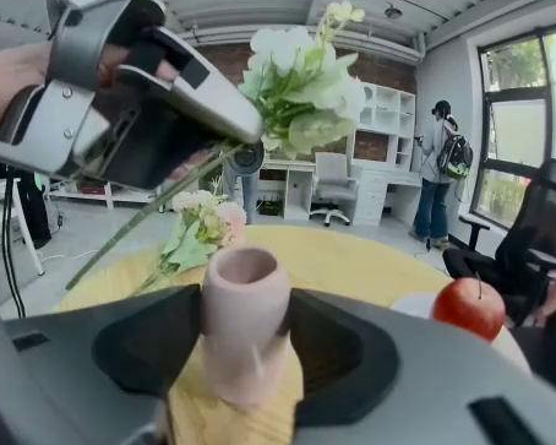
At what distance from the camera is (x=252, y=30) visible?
155.1 centimetres

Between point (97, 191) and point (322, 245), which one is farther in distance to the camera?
point (97, 191)

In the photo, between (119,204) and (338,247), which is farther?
(119,204)

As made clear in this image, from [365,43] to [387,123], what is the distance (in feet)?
3.786

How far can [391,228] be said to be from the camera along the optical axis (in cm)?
230.2

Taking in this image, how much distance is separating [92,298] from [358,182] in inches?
96.09

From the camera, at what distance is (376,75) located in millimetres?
2187

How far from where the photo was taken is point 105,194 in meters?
2.081

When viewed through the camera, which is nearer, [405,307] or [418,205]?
[405,307]

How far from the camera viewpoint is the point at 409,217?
2.456 meters

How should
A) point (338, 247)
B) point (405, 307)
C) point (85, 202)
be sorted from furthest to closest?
point (85, 202), point (338, 247), point (405, 307)

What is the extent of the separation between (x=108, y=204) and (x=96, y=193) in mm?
392

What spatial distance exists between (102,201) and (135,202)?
0.722 metres

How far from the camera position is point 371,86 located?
202.2 cm

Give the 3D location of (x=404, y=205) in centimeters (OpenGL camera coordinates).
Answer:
(188.8, 21.3, -254.6)

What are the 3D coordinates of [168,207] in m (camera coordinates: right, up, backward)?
(-1.515, 0.181, -2.293)

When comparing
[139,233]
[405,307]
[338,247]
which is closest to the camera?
[405,307]

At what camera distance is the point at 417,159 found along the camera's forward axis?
7.818 ft

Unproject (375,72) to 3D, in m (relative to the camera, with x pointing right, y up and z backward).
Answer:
(1.563, 2.174, -2.172)

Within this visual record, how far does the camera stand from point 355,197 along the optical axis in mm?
2223

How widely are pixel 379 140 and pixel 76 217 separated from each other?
459.4 cm

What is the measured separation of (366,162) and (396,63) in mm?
1749

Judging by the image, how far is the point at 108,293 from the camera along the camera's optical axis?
0.636 feet
